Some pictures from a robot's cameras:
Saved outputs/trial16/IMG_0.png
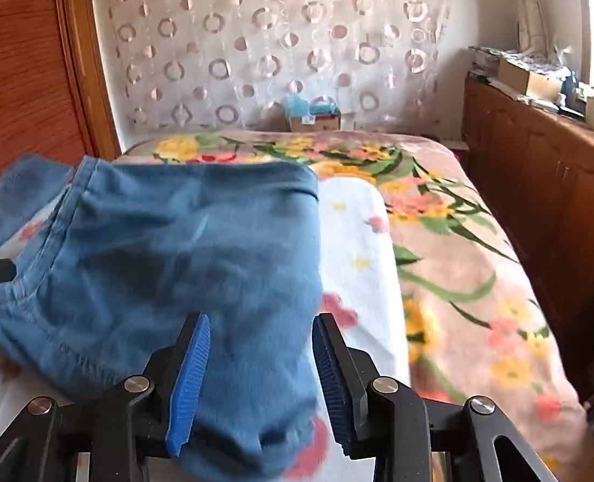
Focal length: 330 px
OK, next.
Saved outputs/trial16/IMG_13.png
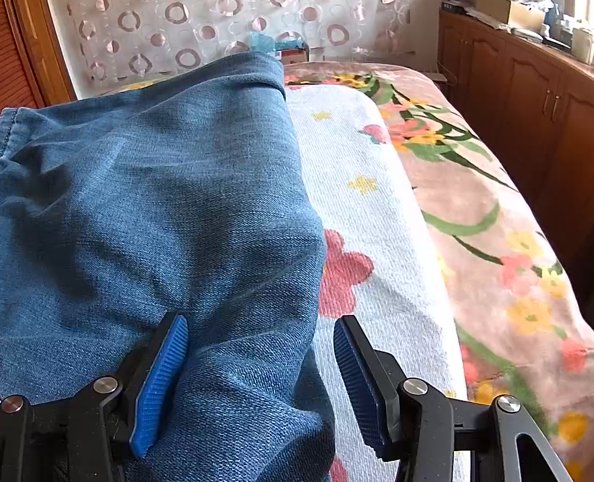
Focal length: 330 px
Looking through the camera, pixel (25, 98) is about 964 mm away.
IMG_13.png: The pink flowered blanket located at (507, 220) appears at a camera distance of 590 mm.
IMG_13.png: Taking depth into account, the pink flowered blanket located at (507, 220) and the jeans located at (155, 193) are 656 mm apart.
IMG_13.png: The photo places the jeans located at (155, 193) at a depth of 158 mm.
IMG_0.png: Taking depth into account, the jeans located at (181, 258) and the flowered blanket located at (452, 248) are 726 mm apart.
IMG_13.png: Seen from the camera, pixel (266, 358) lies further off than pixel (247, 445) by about 22 mm.
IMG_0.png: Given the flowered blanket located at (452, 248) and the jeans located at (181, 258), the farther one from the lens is the flowered blanket.
